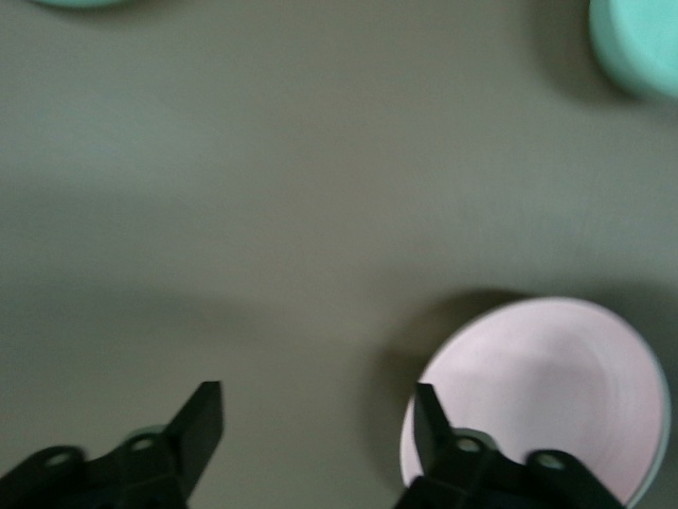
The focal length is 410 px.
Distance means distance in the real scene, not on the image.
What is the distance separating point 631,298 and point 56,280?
438 mm

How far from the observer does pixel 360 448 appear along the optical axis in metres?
0.323

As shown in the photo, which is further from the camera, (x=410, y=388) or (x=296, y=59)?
(x=410, y=388)

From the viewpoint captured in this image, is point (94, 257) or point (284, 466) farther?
point (284, 466)

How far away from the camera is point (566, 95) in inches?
11.95

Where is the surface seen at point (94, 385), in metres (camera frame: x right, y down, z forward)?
(-0.187, 0.095, 0.307)

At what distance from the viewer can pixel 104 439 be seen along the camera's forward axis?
312 millimetres

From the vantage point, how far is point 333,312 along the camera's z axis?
311 mm

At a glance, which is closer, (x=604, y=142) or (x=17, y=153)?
(x=17, y=153)

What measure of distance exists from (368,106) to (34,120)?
0.236m

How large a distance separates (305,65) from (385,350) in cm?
21.8

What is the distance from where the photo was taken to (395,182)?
304 mm

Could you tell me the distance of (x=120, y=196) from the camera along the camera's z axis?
294 mm

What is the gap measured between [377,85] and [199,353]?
23.8 cm

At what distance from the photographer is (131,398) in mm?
309

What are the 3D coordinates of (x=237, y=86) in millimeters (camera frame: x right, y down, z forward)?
(-74, -123, 291)

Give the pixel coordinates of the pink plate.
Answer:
(539, 392)

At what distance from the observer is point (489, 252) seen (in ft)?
1.025
